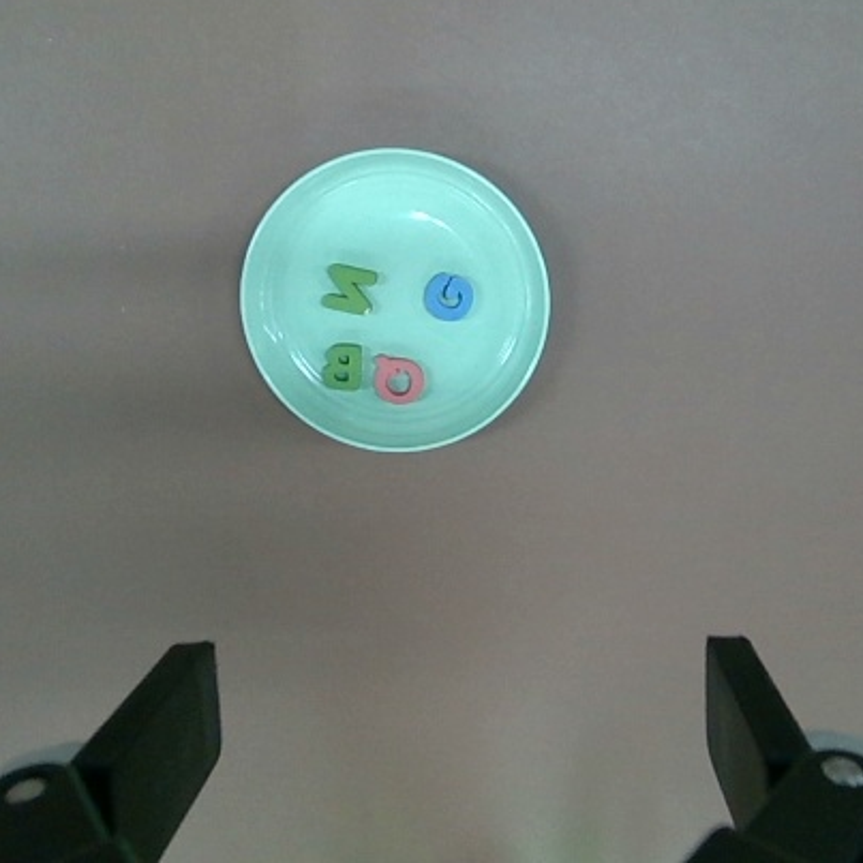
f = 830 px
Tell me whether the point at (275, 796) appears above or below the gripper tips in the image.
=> Below
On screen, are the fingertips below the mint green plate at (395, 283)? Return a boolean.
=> True
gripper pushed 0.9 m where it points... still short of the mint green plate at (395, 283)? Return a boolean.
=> False
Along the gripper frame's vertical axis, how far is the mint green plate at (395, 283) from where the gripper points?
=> Up by 0.060 m
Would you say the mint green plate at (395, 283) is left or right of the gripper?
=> left
